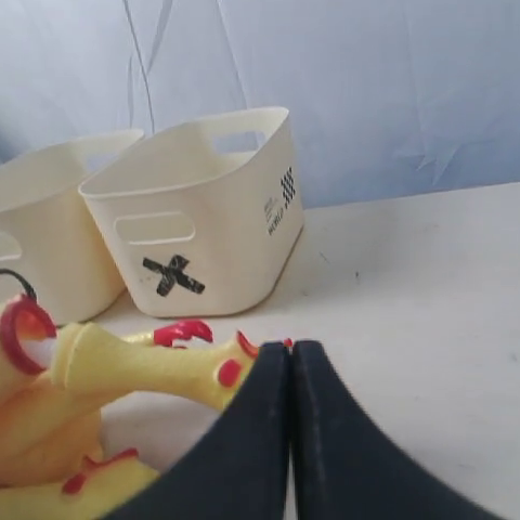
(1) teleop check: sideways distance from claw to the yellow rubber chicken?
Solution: 0.159 m to the left or so.
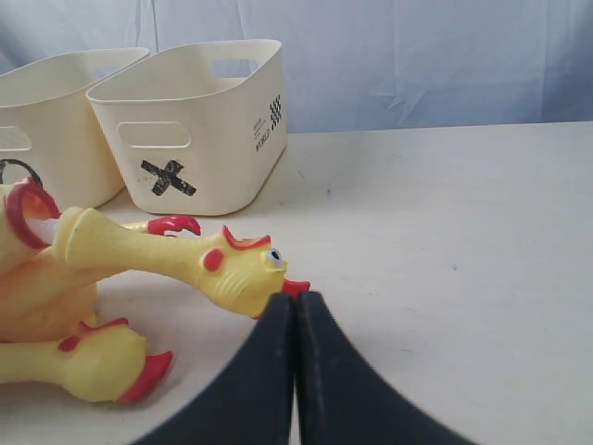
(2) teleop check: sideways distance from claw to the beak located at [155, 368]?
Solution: 0.099 m to the left or so.
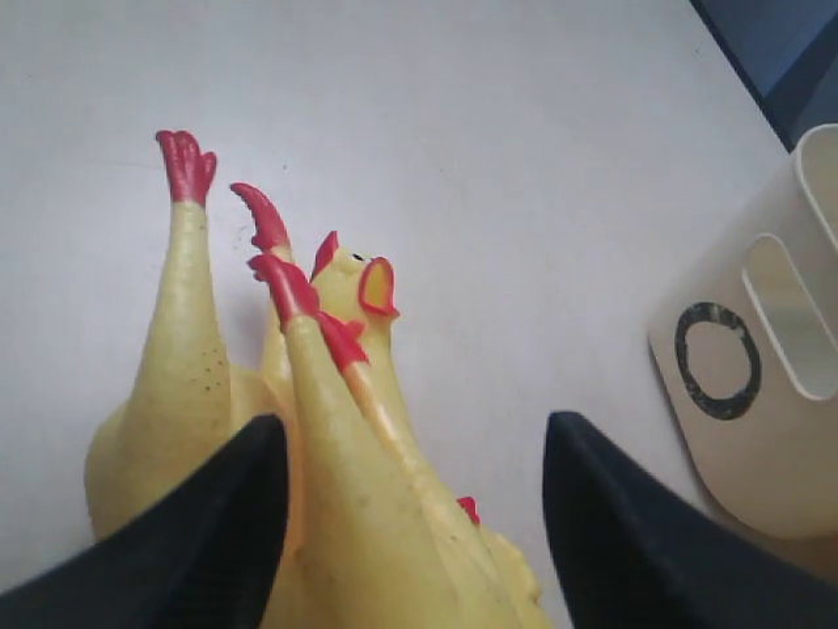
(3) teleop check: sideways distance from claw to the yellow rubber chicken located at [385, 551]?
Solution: 0.007 m to the left or so.
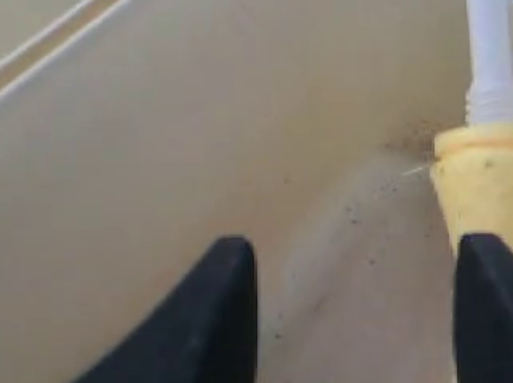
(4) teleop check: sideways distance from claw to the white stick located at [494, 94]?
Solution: 0.043 m to the right or so.
